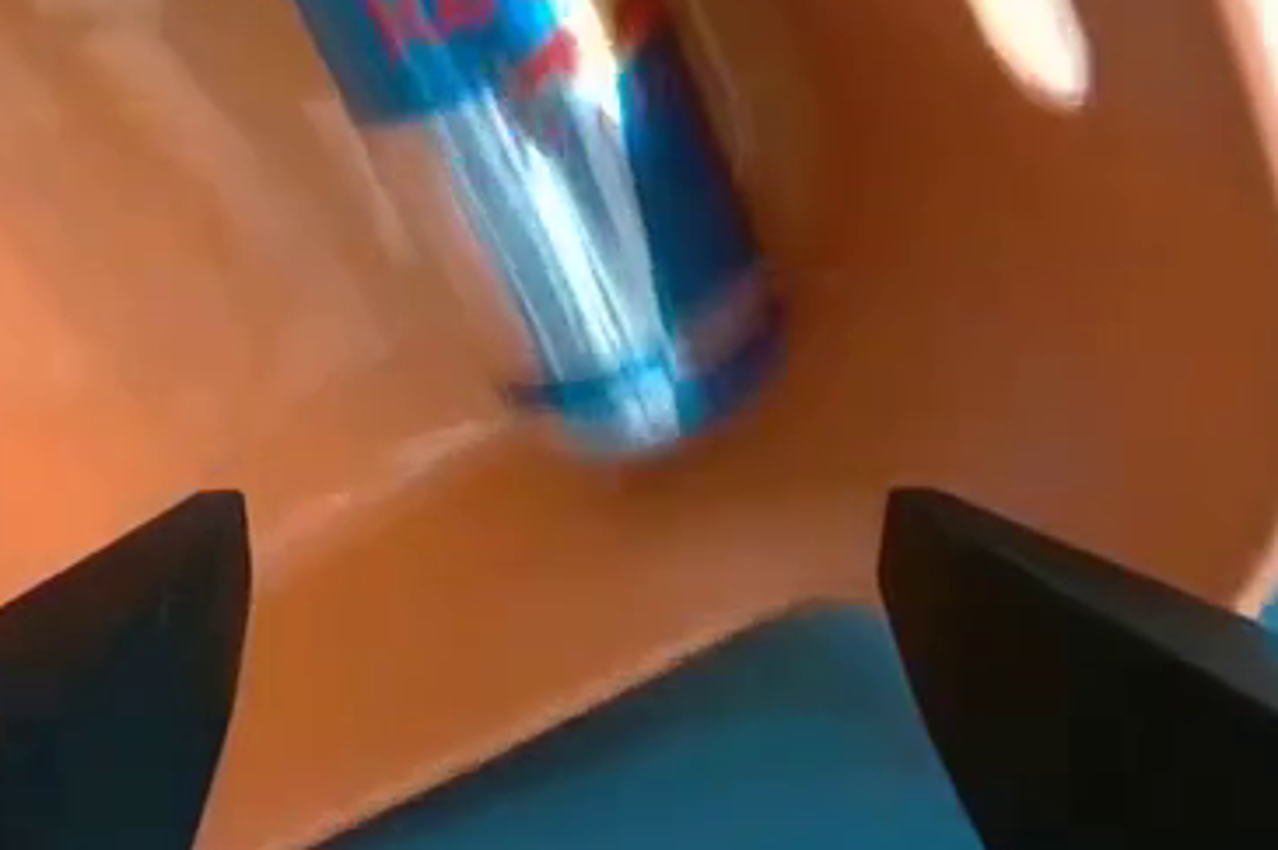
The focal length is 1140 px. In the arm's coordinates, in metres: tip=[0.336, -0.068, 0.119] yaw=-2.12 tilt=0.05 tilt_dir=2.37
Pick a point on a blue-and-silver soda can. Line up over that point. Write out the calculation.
Blue-and-silver soda can: pixel (505, 99)
Spot straight below the gripper: (547, 266)
Error right in the picture ≈ -0.007 m
Error up in the picture ≈ 0.027 m
Picture right, in the arm's axes = (cos(yaw), sin(yaw)) = (cos(-2.12), sin(-2.12)) = (-0.522, -0.853)
Picture up, in the arm's axes = (-sin(yaw), cos(yaw)) = (0.853, -0.522)
Move = error right * picture right + error up * picture up = -0.007 * (-0.522, -0.853) + 0.027 * (0.853, -0.522) = (0.027, -0.008) m
New position = tip + move = (0.336, -0.068) + (0.027, -0.008) = (0.363, -0.076) m
Length of the move = sqrt(0.027^2 + (-0.008)^2) = 0.028 m
Lined up before the move (within 0.02 m)? 0.028 >= 0.02, so no
